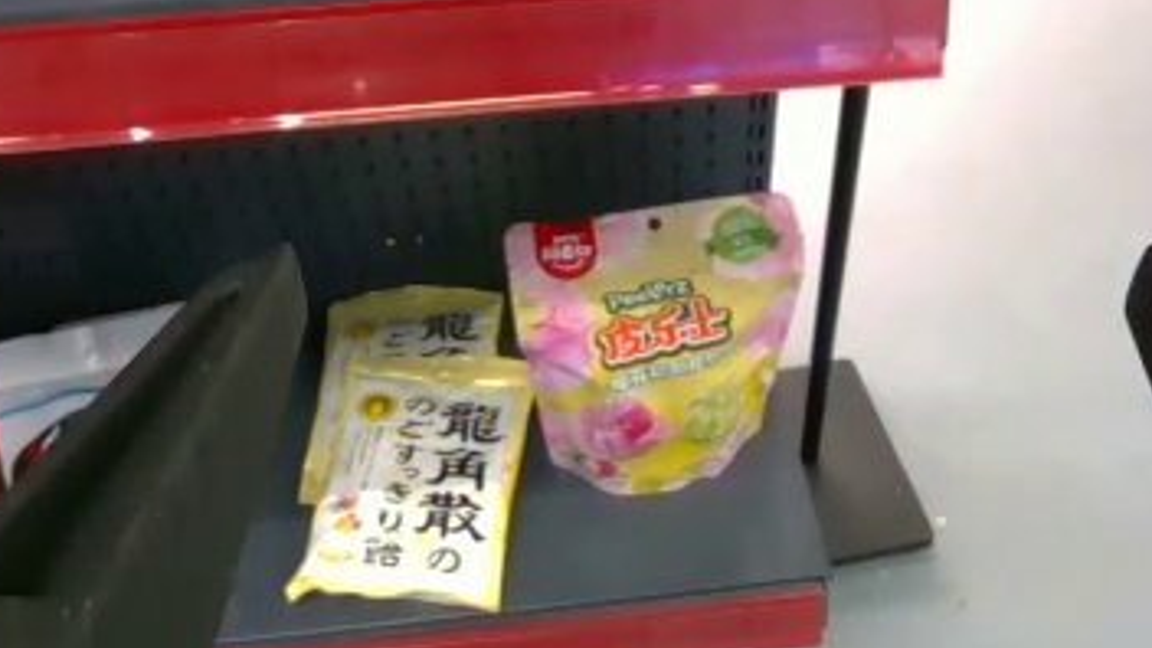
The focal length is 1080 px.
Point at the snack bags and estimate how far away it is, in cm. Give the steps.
Position in the image: (420, 486)
Opposite edges: (333, 469), (511, 496)
Apparent size = √((511 - 333)² + (496 - 469)²) = 180 px
Physical size ≈ 12.0 cm
Depth = focal length · physical size / apparent size = 1080 · 12.0 / 180 = 72.0 cm
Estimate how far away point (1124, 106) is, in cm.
191.1
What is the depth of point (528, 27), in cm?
36.1
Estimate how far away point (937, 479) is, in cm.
139.7
